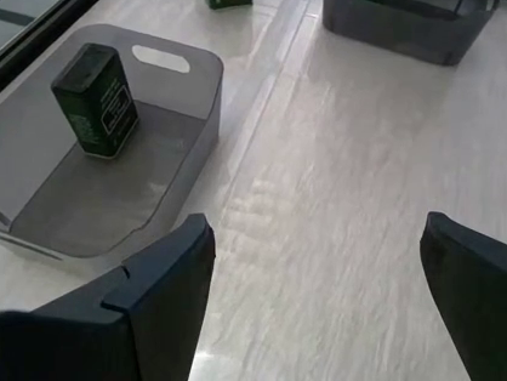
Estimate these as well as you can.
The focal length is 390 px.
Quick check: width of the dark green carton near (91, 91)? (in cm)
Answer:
Around 6.5 centimetres.
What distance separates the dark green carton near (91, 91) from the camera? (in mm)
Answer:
Around 328 millimetres.
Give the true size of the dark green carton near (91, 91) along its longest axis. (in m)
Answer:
Around 0.093 metres.
